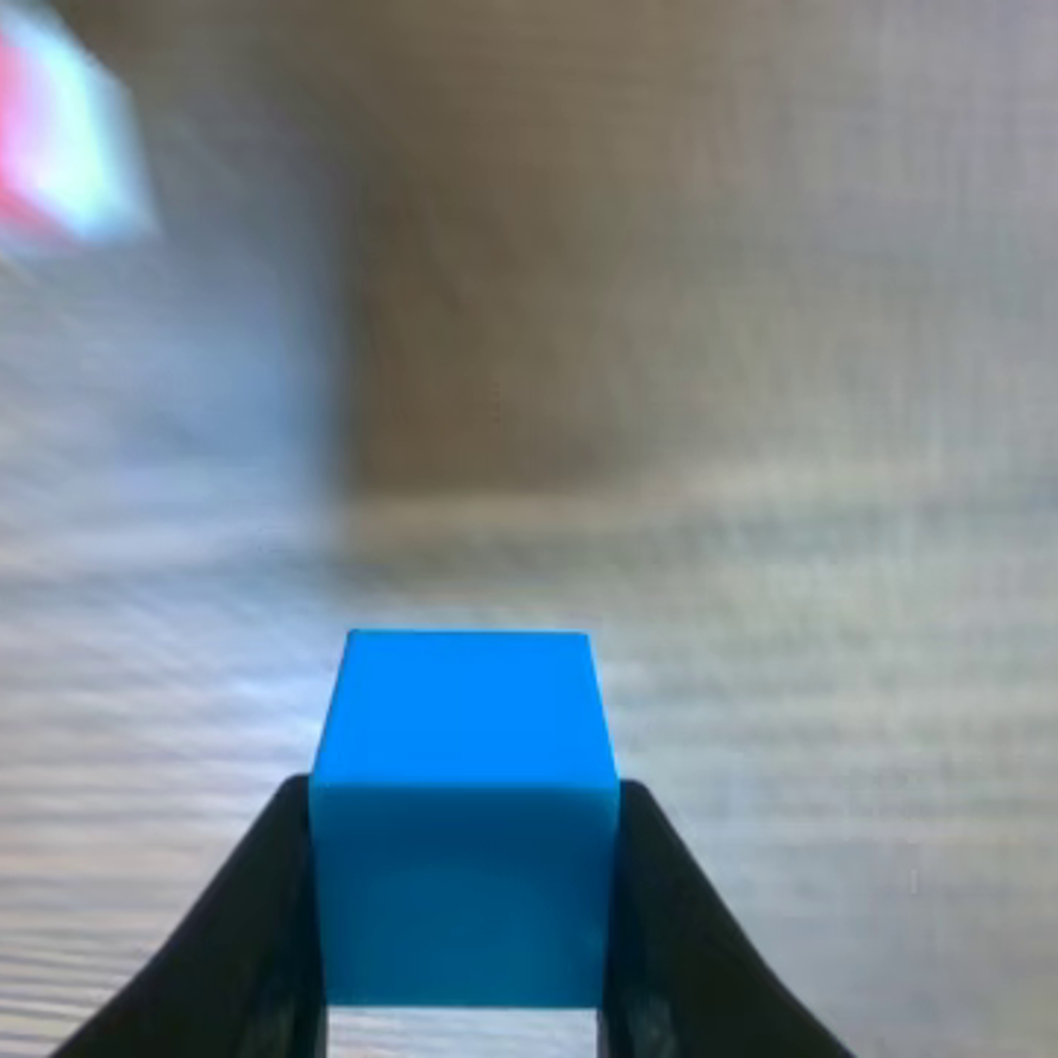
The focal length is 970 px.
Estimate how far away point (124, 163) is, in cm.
16.9
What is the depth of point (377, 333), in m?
0.17
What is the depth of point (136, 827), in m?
0.21
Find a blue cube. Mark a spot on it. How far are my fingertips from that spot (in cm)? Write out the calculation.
Where the fingertips would meet: pixel (459, 835), depth ≈ 9.9 cm
Blue cube: pixel (465, 777), depth ≈ 8.0 cm
Ahead = object depth - fingertip depth = 8.0 - 9.9 = -1.9 cm
Right of the fingertips ≈ 0.0 cm
Down from the fingertips ≈ -1.1 cm
Total distance = sqrt(ahead^2 + right^2 + down^2) = sqrt((-1.9)^2 + 0.0^2 + (-1.1)^2) = 2.2 cm
